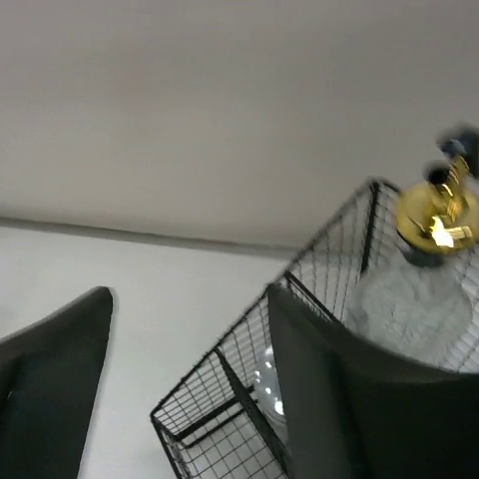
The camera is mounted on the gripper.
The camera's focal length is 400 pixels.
In the left-right direction, the gold-topped bottle at (433, 261) is displaced from the claw by 108 millimetres to the right.
The forward distance from the fingertips along the tool axis to the gold-topped bottle at (433, 261) is 24 millimetres.
